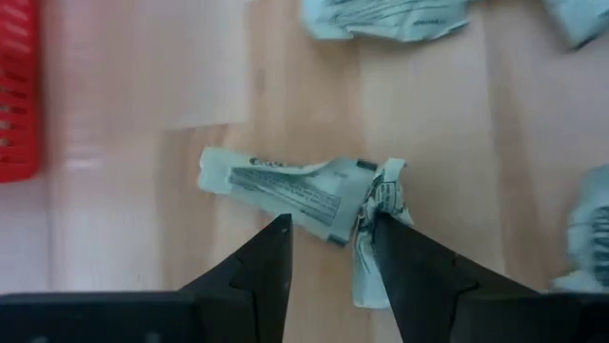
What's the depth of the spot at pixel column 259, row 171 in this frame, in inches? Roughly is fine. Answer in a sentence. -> Along the camera's viewing axis, the spot at pixel column 259, row 171 is 4 inches out.
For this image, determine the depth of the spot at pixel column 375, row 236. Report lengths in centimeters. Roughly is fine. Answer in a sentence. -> The camera sees the spot at pixel column 375, row 236 at a depth of 11 centimeters.
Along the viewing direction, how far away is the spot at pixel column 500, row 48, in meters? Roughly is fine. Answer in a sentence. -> The spot at pixel column 500, row 48 lies at roughly 0.10 meters from the camera.
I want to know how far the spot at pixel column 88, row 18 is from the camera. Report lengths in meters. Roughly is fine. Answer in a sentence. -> The estimated depth of the spot at pixel column 88, row 18 from the camera is 0.14 meters.
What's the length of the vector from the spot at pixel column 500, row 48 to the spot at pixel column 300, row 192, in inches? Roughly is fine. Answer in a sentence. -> The actual distance between the spot at pixel column 500, row 48 and the spot at pixel column 300, row 192 is close to 3 inches.
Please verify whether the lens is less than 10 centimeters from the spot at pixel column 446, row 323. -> Yes.
